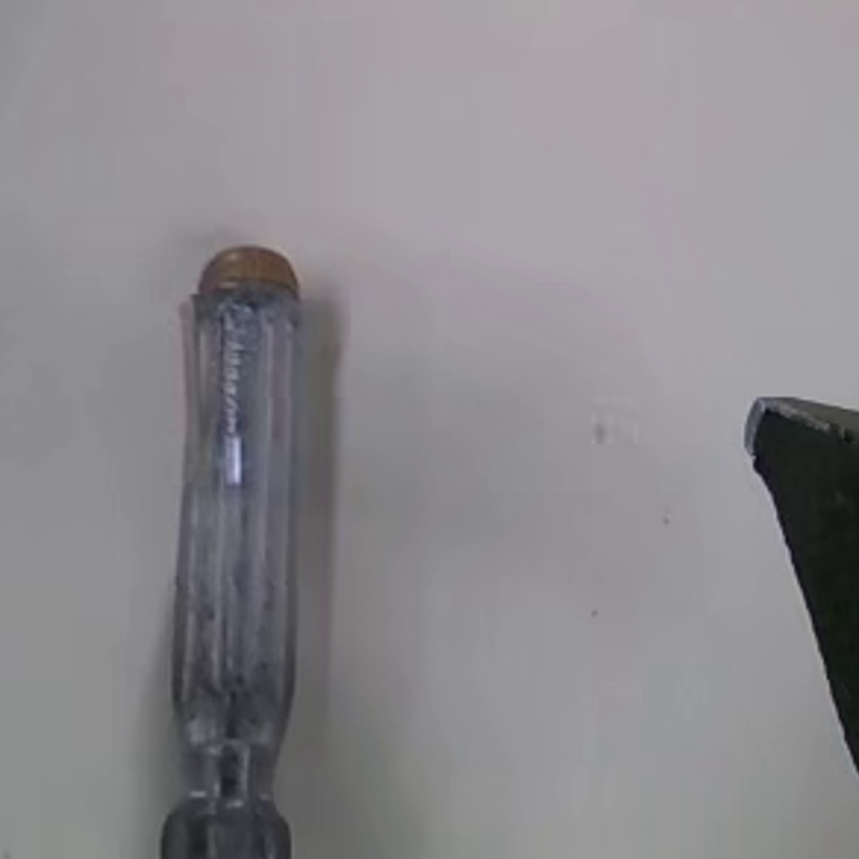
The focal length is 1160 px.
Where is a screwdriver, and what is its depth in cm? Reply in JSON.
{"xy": [230, 530], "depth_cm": 13.4}
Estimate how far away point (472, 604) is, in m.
0.131
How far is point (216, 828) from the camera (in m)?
0.119
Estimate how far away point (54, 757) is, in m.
0.122
